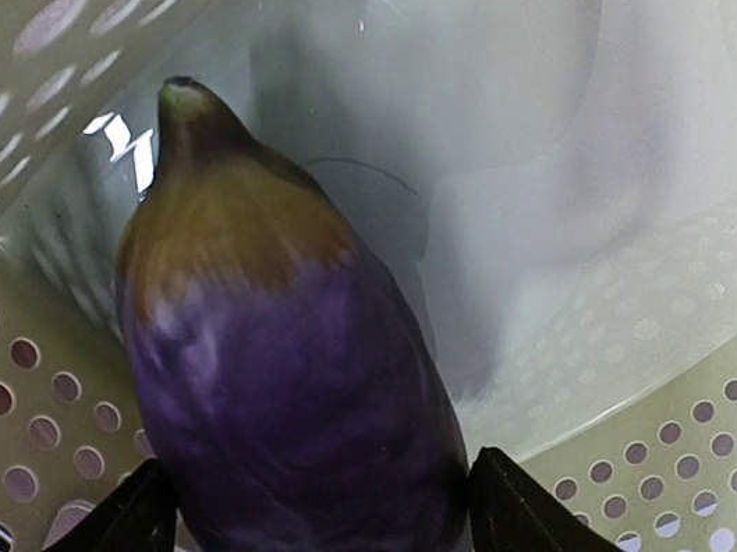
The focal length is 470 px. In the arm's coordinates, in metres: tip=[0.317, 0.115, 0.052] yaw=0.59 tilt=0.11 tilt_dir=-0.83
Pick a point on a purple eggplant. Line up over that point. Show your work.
Purple eggplant: at (282, 356)
Going straight down, the gripper lands at: (322, 478)
Gap right in the image ≈ -0.005 m
Gap up in the image ≈ 0.044 m
Image right, in the arm's axes = (cos(yaw), sin(yaw)) = (cos(0.59), sin(0.59)) = (0.831, 0.556)
Image up, in the arm's axes = (-sin(yaw), cos(yaw)) = (-0.556, 0.831)
Move = gap right × image right + gap up × image up = -0.005 × (0.831, 0.556) + 0.044 × (-0.556, 0.831) = (-0.029, 0.034) m
Target = tip + move = (0.317, 0.115) + (-0.029, 0.034) = (0.288, 0.149) m
Length of the move = √((-0.029)² + 0.034²) = 0.045 m
Lined up already (within 0.02 m)? 0.045 ≥ 0.02, so no
